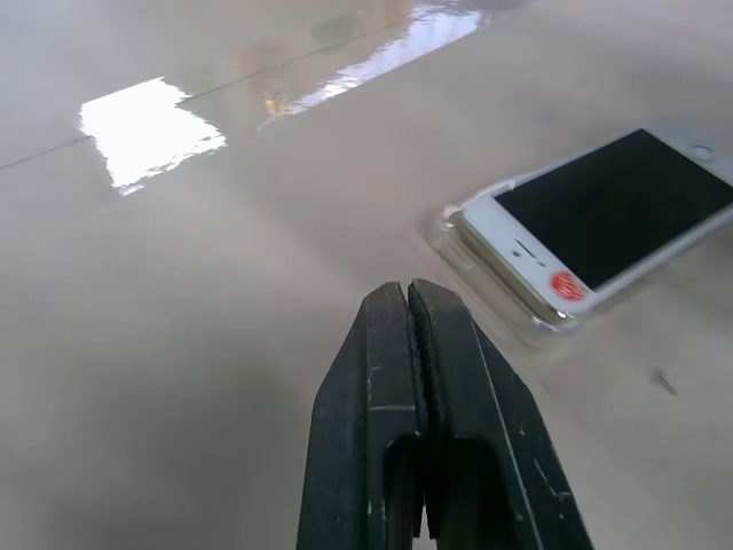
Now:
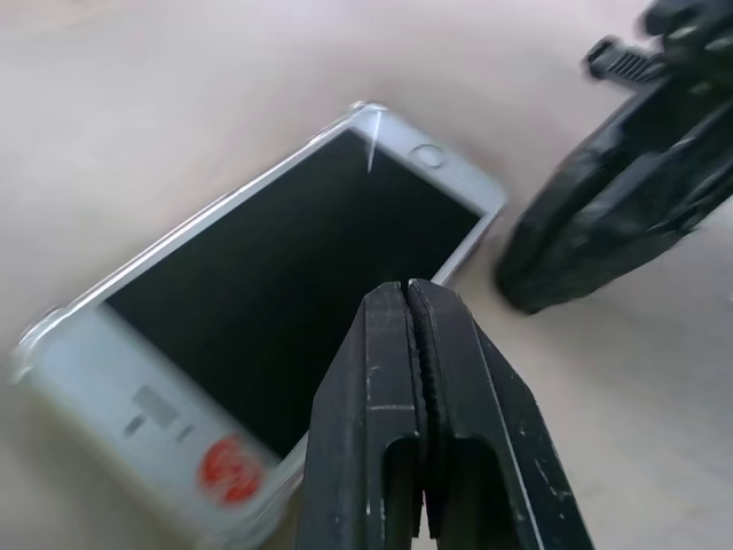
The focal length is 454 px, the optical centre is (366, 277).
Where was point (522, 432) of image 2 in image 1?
on the gripper
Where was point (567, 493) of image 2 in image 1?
on the gripper
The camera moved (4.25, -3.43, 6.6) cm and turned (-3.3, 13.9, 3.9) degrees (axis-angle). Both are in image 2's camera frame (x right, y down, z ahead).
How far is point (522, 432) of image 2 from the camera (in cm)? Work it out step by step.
Same point in image 1: it moves with the camera, so can't triangulate
Depth: about 5.8 cm
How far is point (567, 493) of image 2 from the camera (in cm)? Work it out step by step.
Same point in image 1: it moves with the camera, so can't triangulate
Depth: about 5.3 cm
